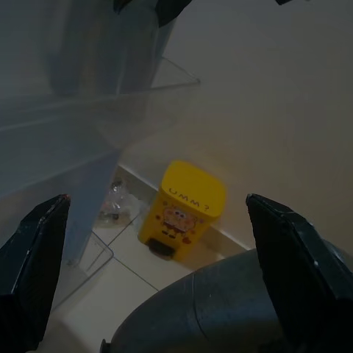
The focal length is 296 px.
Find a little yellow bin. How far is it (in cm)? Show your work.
Location: (189, 208)
Opposite edges: (154, 200), (211, 225)
Size in pixels = √((211 − 154)² + (225 − 200)²) = 62 px
Real size ≈ 20.1 cm
Depth = focal length × real size / size in pixels = 296 × 20.1 / 62 = 96.0 cm
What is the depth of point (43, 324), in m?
0.08
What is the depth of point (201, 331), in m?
0.30
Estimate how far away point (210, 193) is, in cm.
102.0
